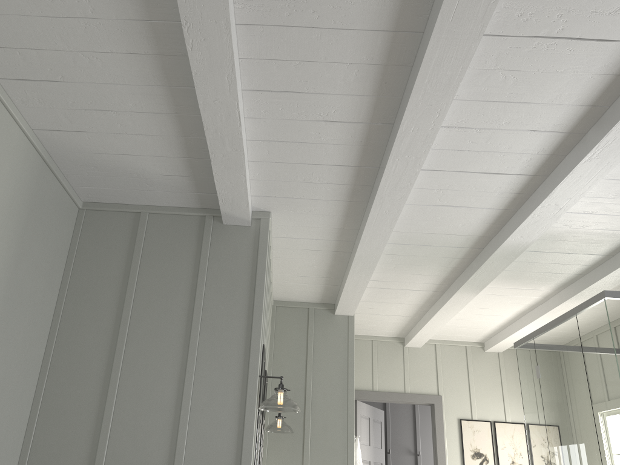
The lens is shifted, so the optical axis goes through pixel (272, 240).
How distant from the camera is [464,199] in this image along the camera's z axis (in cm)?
299

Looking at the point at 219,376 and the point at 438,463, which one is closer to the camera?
the point at 219,376

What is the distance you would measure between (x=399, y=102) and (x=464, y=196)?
0.92 metres

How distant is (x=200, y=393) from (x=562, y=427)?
2.26 m

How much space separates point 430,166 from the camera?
271 centimetres

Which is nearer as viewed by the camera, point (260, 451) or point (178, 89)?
point (178, 89)

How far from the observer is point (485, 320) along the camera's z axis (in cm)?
503

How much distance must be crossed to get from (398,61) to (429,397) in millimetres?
4300

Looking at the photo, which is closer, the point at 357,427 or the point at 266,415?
the point at 266,415

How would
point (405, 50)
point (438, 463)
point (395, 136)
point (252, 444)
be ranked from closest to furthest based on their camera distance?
point (405, 50), point (395, 136), point (252, 444), point (438, 463)

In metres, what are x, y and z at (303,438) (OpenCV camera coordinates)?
(0.25, 1.63, 4.41)

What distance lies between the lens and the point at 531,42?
75.8 inches

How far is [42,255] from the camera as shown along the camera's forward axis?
2.85 m

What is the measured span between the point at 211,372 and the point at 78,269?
3.31 ft

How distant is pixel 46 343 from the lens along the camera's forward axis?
296 cm

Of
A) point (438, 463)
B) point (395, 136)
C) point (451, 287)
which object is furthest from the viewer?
point (438, 463)

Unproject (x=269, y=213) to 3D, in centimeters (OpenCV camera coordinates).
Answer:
(-2, -17, 327)

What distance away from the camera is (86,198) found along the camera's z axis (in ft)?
10.7

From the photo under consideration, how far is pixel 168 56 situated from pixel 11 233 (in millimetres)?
1150

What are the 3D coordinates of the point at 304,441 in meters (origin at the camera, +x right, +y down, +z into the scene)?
(0.26, 1.64, 4.39)

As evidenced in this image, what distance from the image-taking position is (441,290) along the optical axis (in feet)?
14.3

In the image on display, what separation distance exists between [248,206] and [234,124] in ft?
2.47

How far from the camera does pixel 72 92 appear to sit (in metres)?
2.35
